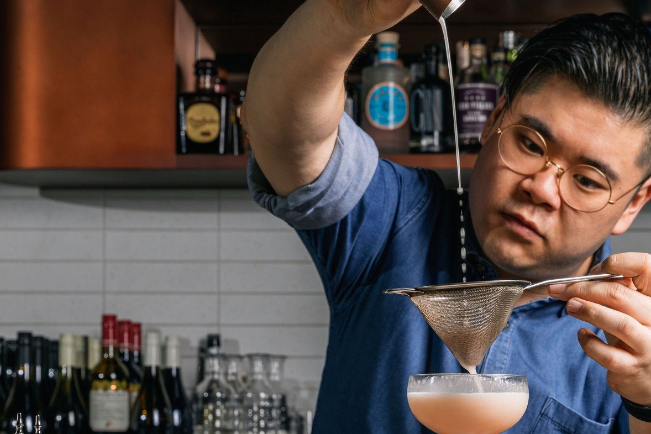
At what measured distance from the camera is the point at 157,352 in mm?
2957

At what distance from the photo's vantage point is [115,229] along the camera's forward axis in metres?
3.26

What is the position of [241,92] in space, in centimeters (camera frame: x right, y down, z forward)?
(-22, -33, 308)

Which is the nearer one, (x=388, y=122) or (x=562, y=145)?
(x=562, y=145)

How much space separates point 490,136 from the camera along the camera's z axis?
159 centimetres

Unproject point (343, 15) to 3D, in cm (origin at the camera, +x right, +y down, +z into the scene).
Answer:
(2, -22, 124)

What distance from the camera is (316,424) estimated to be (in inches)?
64.3

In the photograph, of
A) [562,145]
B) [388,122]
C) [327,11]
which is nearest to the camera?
[327,11]

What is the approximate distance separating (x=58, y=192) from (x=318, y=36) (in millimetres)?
2140

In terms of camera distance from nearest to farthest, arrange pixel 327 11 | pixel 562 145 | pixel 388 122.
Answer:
pixel 327 11, pixel 562 145, pixel 388 122

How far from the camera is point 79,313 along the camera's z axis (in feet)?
10.6

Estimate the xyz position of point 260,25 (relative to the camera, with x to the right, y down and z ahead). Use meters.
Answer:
(-0.18, -0.52, 3.11)

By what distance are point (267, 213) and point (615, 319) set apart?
2.24 meters

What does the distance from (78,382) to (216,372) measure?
0.41 m

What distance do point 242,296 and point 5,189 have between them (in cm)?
74

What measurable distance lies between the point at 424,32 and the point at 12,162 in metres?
1.14

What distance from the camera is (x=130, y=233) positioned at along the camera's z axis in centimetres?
325

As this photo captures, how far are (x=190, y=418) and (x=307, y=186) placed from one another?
180 cm

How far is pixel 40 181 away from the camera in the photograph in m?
3.16

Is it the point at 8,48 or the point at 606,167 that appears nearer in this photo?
the point at 606,167

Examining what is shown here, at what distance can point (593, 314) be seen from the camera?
1.13m

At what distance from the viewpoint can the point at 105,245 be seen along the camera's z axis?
3.26m

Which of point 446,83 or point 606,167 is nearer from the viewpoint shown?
point 606,167
